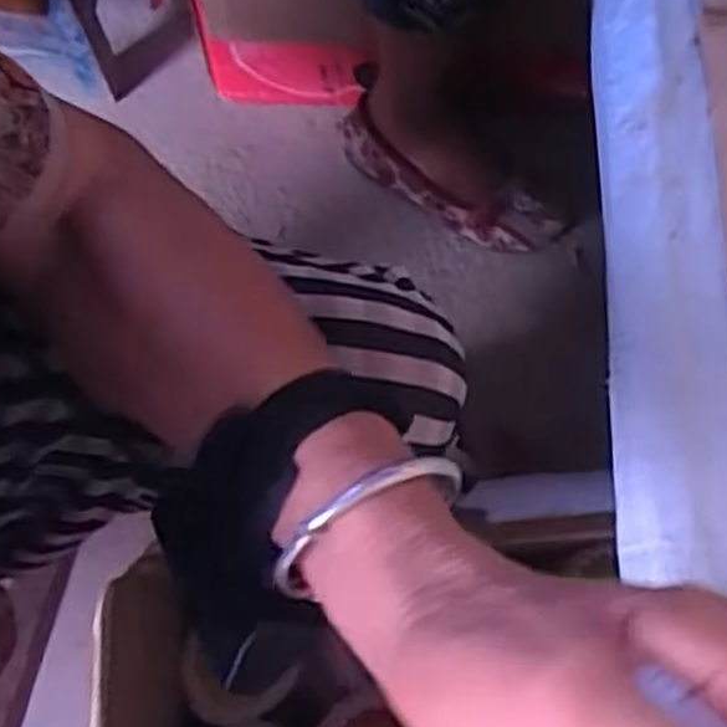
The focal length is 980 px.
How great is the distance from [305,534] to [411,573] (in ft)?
0.109

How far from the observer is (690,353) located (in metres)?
0.434

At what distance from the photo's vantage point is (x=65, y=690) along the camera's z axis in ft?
2.629

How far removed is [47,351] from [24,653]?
0.481 metres

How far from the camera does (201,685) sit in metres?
0.686

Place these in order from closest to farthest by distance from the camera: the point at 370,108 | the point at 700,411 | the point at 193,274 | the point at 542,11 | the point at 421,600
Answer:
the point at 421,600, the point at 193,274, the point at 700,411, the point at 542,11, the point at 370,108

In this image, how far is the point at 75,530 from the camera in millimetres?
435

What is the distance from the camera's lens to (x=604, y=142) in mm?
475

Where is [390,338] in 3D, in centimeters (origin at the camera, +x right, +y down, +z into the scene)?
(1.1, -1.0, 37.8)

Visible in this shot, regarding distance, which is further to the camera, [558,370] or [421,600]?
[558,370]

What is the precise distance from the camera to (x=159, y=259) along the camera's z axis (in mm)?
330

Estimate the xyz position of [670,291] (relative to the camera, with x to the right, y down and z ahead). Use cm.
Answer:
(14.3, -3.3, 44.5)

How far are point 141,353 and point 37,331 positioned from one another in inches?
3.46

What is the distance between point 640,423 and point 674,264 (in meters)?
0.078

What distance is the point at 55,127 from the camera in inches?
12.86

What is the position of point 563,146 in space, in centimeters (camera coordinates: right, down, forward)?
(18.3, -19.9, 86.9)

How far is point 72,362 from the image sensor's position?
0.389 m

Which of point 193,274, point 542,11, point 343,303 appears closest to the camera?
point 193,274

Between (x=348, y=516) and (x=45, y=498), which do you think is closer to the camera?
(x=348, y=516)

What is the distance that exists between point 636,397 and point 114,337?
22.8cm

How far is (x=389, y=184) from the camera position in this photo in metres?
0.915

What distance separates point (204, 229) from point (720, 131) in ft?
0.953

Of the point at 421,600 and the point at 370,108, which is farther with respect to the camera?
the point at 370,108
